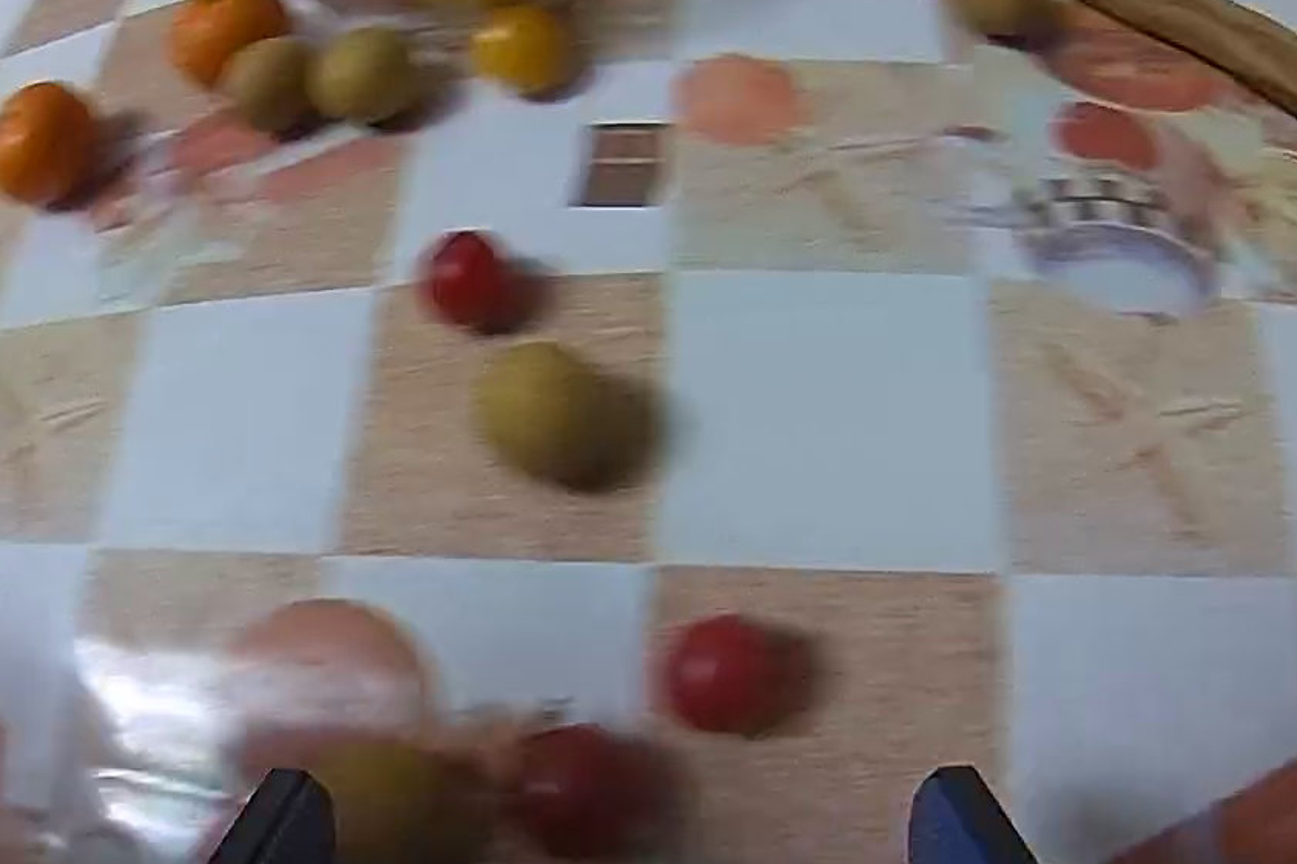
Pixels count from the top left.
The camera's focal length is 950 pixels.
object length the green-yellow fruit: 3.3 centimeters
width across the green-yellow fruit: 2.3 centimeters
